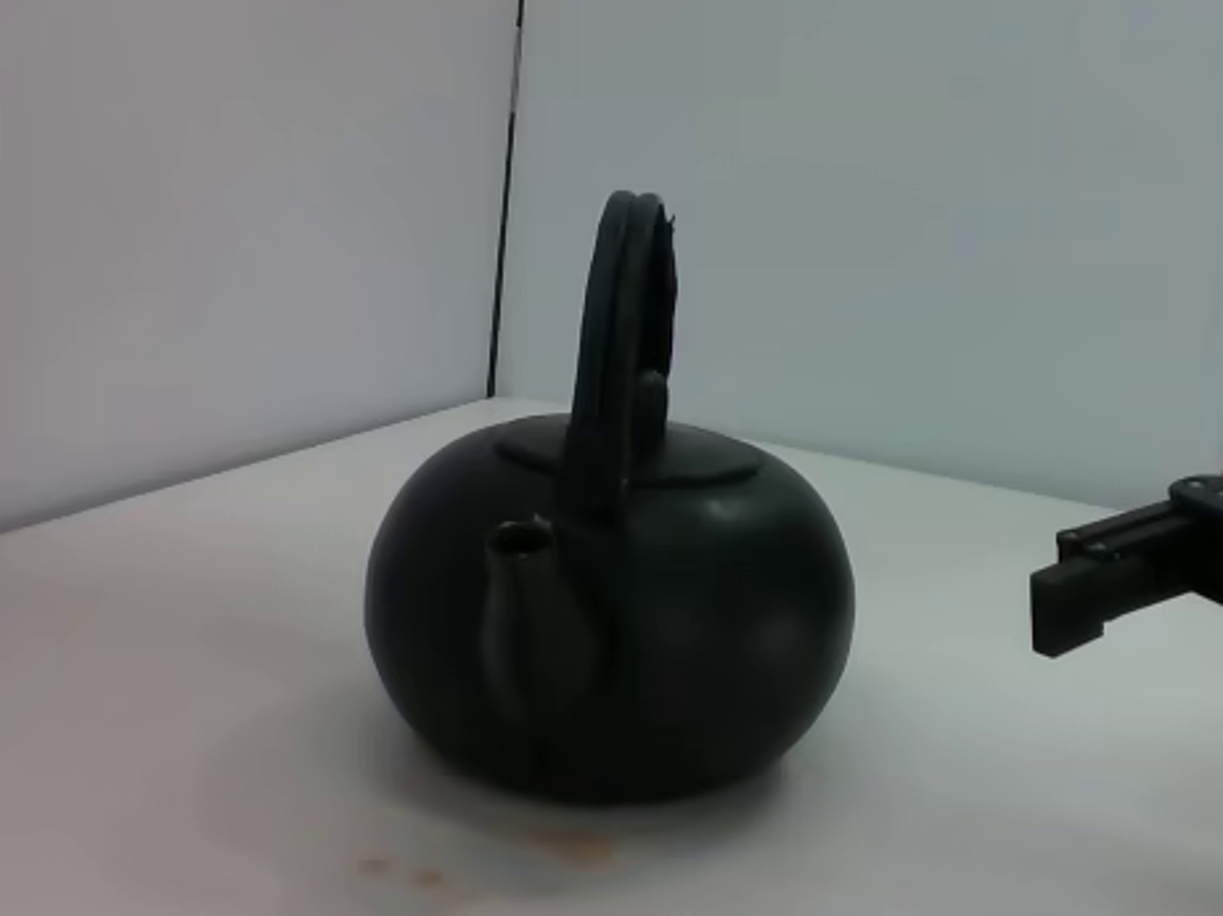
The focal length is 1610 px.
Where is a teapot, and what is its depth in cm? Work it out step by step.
Position in the image: (612, 607)
Edge pixels: (372, 656), (753, 448)
Apparent size = sqrt((753 - 372)**2 + (656 - 448)**2) = 434 px
Actual size ~ 11.5 cm
Depth = focal length * actual size / apparent size = 1610 * 11.5 / 434 = 42.7 cm
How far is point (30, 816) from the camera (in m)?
0.392
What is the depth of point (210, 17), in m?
0.657
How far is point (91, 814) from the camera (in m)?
0.396
